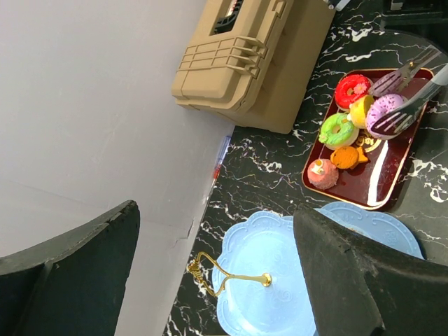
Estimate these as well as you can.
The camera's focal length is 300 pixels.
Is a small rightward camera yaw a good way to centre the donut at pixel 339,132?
yes
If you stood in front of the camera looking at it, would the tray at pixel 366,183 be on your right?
no
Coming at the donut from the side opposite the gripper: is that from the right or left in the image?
right
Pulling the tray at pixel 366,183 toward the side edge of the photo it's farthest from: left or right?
left
